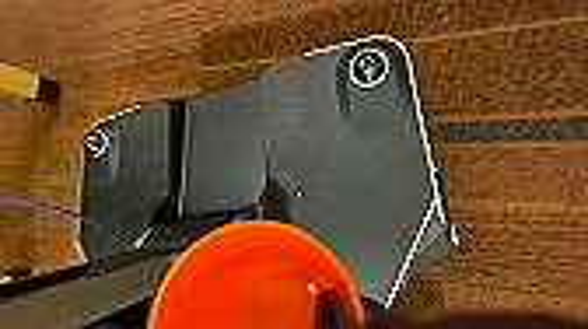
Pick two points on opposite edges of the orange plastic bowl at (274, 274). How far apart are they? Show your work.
Physical size ~ 7.9 cm
Edge pixels: (169, 274), (348, 274)
Size in the image = 348 - 169 = 179 px
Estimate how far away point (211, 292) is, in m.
0.16
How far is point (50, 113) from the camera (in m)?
1.11
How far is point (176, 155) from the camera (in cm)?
57.2
